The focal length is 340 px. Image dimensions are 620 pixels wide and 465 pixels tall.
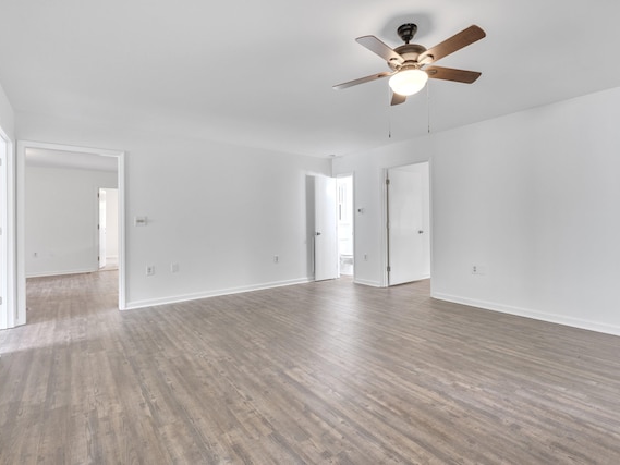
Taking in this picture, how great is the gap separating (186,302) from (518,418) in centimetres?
419

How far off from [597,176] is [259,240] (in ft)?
14.9

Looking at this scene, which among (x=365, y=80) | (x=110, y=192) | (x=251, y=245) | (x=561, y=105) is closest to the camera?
(x=365, y=80)

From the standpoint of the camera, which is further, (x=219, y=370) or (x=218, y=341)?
(x=218, y=341)

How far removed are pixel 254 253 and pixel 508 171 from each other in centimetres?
389

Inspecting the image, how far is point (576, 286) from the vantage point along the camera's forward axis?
3.41 meters

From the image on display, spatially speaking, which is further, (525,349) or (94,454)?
(525,349)

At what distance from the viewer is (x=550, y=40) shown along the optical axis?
2286 millimetres

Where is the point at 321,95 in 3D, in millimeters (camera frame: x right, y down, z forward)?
(124, -1363, 3326)

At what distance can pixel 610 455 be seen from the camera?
60.5 inches

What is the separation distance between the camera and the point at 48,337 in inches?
137

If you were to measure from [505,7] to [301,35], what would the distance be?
1.26 m

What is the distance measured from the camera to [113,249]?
11.0 m

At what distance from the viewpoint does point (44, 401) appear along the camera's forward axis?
222 centimetres

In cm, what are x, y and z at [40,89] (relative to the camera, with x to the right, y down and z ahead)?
(-254, -135, 328)

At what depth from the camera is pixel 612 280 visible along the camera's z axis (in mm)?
3159

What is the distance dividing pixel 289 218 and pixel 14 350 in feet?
13.1

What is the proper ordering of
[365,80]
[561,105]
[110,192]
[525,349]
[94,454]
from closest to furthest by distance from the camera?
1. [94,454]
2. [365,80]
3. [525,349]
4. [561,105]
5. [110,192]

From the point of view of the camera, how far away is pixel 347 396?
2.15 metres

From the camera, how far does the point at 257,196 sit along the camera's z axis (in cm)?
570

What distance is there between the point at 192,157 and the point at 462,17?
401 centimetres

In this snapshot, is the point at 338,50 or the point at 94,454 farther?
the point at 338,50

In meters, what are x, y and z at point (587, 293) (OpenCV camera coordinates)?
(2.86, 0.63, 3.33)
